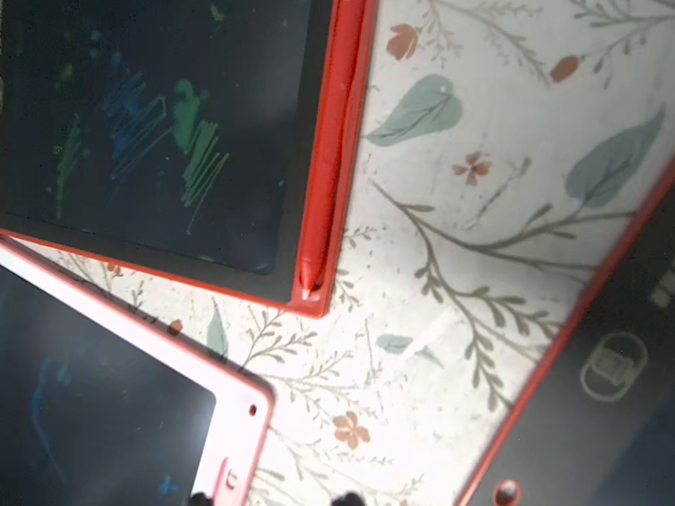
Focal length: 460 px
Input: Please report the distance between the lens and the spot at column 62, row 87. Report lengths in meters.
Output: Approx. 0.218 meters
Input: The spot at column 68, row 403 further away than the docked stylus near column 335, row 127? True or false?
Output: True
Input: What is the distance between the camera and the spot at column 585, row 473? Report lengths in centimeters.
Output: Approx. 15.2 centimeters
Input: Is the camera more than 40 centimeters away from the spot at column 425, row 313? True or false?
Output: False
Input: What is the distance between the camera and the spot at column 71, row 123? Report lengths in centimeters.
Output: Approx. 21.7 centimeters
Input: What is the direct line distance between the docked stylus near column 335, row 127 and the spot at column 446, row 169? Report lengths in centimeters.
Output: Approx. 4.3 centimeters
